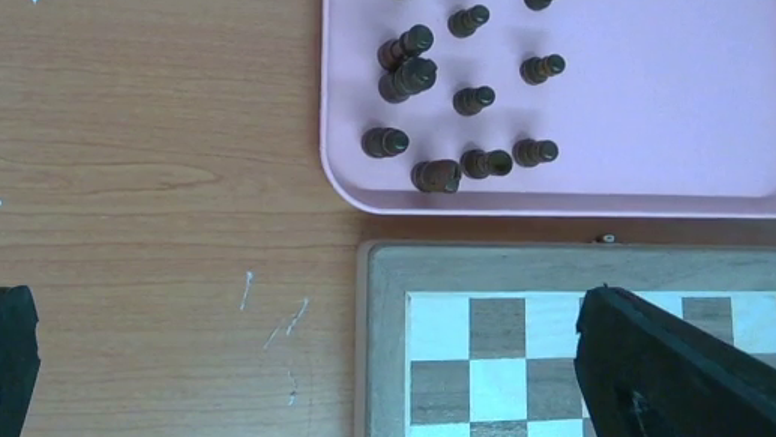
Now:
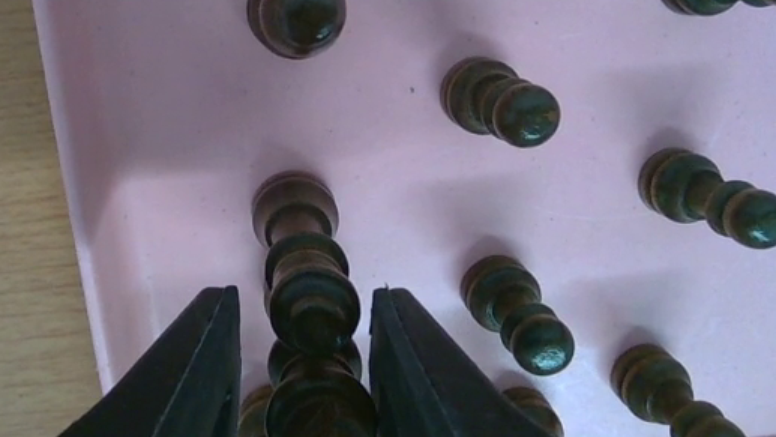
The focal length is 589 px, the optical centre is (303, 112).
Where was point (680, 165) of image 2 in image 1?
[534, 60]
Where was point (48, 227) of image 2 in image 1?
[299, 51]
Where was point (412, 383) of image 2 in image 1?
on the gripper
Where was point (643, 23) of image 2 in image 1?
[519, 11]
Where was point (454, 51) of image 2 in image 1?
[453, 10]
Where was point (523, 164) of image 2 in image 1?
[477, 55]
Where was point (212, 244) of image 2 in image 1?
[361, 65]
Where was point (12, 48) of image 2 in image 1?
out of view
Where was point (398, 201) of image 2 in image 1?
hidden
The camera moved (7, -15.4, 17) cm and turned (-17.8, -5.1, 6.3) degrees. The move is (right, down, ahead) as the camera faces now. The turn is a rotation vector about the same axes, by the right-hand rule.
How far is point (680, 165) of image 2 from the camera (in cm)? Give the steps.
In image 1: (534, 60)
Lens distortion: small
Without the rotation = (534, 60) rotated by (17.8, 5.1, -6.3) degrees = (603, -175)
Disparity in y = -175 - 165 = -340 px
Pixels from centre = -175 - 112 = -287 px
Depth = (focal length × move down - pixels from centre × move ahead) / disparity = (589 × (-15.4) - (-287) × 17) / (-340) = (-9070.6 - (-4879)) / (-340) = -4191.6 / (-340) = 12.3 cm
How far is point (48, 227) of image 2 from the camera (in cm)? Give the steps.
In image 1: (299, 51)
Lens distortion: small
Without the rotation = (299, 51) rotated by (17.8, 5.1, -6.3) degrees = (336, -149)
Disparity in y = -149 - 227 = -376 px
Pixels from centre = -149 - 112 = -261 px
Depth = (focal length × move down - pixels from centre × move ahead) / disparity = (589 × (-15.4) - (-261) × 17) / (-376) = (-9070.6 - (-4437)) / (-376) = -4633.6 / (-376) = 12.3 cm
